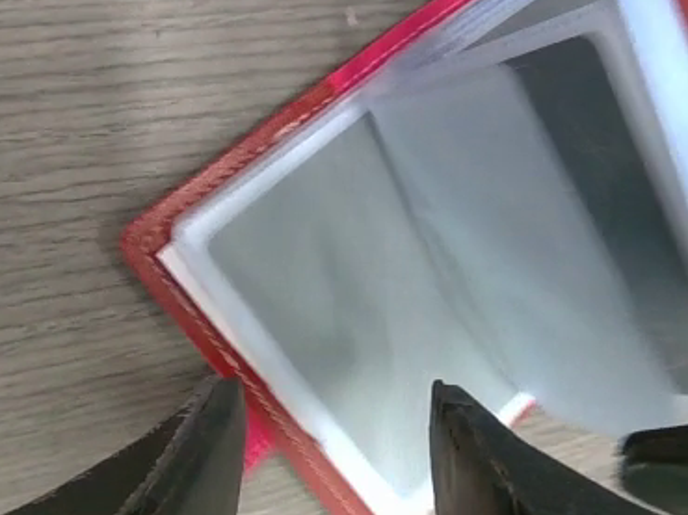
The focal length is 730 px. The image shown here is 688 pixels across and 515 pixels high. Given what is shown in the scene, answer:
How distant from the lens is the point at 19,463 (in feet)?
0.51

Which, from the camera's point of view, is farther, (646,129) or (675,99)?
(675,99)

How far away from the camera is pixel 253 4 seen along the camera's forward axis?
160 millimetres

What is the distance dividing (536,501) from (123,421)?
0.355 ft

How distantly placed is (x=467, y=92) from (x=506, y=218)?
2.9 cm

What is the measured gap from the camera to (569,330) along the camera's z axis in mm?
166

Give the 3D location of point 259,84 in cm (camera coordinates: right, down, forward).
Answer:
(-1.8, -3.7, 16.3)

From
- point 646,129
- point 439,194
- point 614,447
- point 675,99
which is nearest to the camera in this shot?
point 646,129

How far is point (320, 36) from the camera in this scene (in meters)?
0.17

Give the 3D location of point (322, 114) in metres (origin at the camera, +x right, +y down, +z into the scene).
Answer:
(-0.005, -0.032, 0.168)

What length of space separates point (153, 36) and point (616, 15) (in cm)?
11.1

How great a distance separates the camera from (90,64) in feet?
0.49

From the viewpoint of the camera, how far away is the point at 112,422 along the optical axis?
0.16 m

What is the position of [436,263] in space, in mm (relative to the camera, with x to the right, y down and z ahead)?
(23, 2, 181)

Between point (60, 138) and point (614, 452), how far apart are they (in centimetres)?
17.7

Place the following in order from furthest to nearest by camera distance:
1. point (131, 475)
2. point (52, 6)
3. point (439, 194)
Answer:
point (439, 194), point (52, 6), point (131, 475)

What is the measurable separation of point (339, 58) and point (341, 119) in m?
0.01

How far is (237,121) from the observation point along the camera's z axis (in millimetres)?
162

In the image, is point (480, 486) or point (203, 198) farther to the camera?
point (203, 198)

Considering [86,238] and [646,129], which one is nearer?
[646,129]

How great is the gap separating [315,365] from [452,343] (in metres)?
0.04

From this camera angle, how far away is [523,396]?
19.7cm

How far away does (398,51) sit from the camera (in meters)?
0.17
